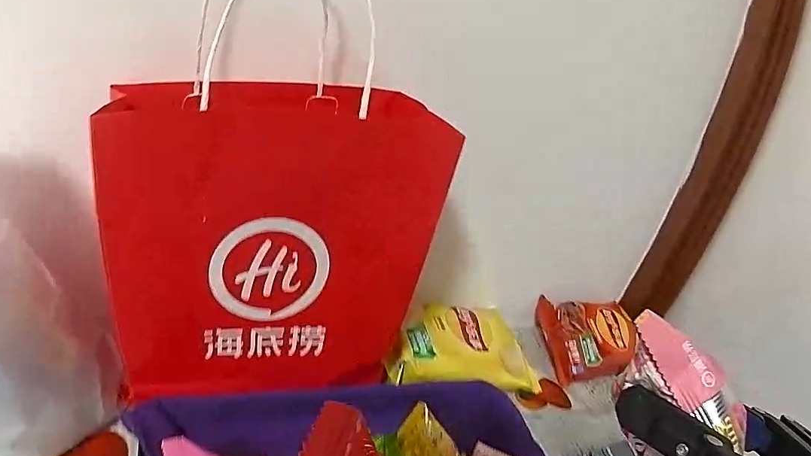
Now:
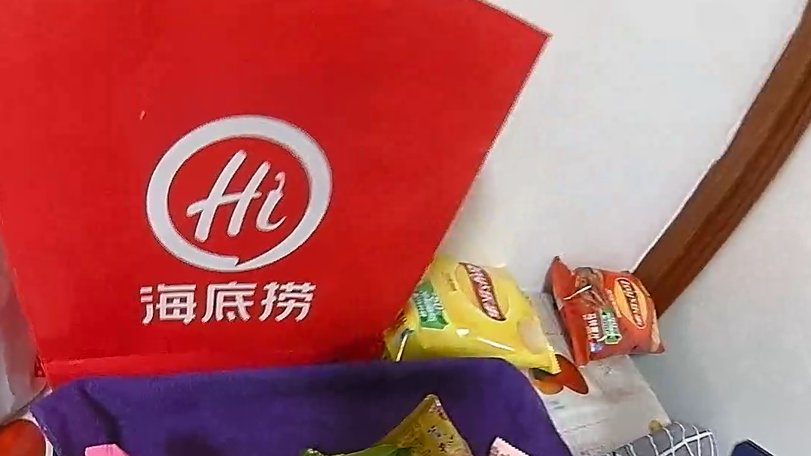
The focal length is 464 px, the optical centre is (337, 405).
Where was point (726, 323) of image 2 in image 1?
[706, 337]
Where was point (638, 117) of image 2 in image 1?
[594, 164]
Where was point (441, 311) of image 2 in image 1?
[431, 345]
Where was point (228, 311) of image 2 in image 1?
[265, 348]
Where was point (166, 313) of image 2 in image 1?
[222, 350]
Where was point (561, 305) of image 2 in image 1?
[547, 335]
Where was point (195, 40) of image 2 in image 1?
[233, 173]
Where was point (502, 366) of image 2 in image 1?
[484, 386]
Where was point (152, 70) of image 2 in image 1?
[209, 192]
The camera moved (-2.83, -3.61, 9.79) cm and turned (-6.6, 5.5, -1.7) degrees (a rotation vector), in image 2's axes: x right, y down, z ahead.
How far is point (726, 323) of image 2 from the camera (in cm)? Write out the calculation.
In image 1: (706, 337)
Lens distortion: too large to triangulate
Estimated depth ≈ 44.5 cm
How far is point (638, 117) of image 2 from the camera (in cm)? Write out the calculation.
In image 1: (594, 164)
Lens distortion: too large to triangulate
Estimated depth ≈ 31.0 cm
